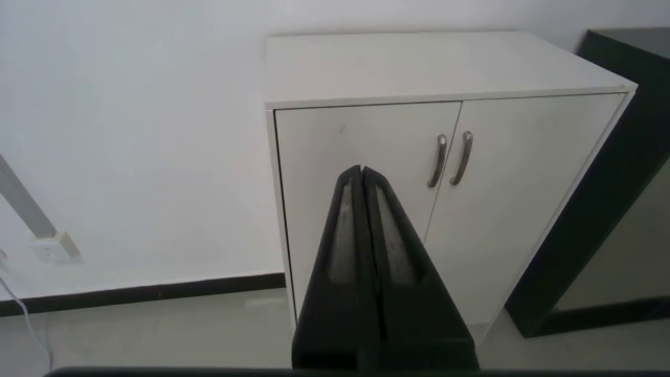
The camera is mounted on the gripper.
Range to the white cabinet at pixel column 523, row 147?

50.6 cm

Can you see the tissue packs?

Nope

